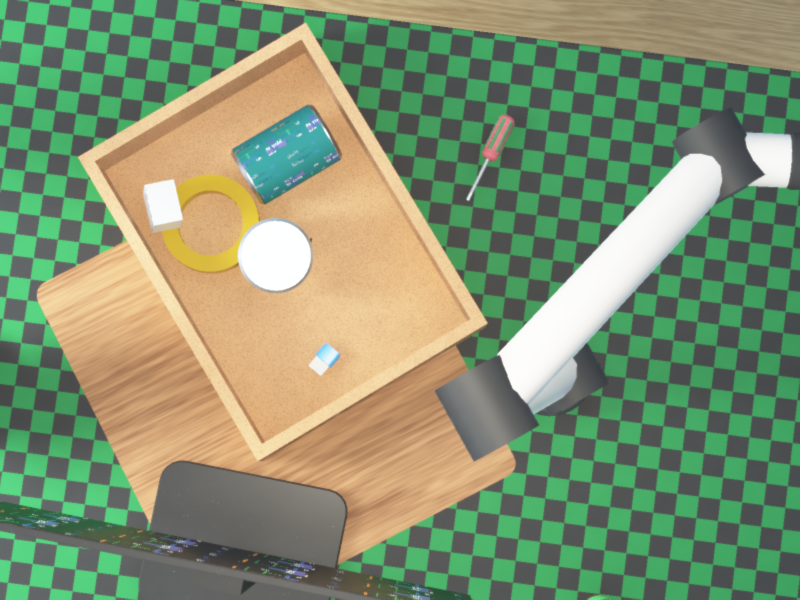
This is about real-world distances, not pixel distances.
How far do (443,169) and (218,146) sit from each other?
265 mm

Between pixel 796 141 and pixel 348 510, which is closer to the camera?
pixel 796 141

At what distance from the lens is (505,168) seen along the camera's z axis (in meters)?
2.24

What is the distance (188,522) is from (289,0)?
3.935 feet

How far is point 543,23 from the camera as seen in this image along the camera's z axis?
3.13 meters

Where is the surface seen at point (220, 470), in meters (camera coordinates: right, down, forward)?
(-0.206, 0.196, 2.201)

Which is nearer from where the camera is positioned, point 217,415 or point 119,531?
point 119,531

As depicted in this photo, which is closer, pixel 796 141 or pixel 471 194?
pixel 796 141

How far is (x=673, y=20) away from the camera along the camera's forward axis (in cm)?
312.7

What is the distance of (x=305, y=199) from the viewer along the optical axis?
7.329 feet

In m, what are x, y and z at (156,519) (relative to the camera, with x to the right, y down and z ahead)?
(-0.280, 0.252, 2.196)

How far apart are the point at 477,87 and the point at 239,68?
28.3 cm

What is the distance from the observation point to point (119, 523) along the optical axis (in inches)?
86.86

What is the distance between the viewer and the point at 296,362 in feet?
7.28

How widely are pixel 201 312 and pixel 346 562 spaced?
1.097 ft

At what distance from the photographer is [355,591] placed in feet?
5.90

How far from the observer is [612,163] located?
2239 mm
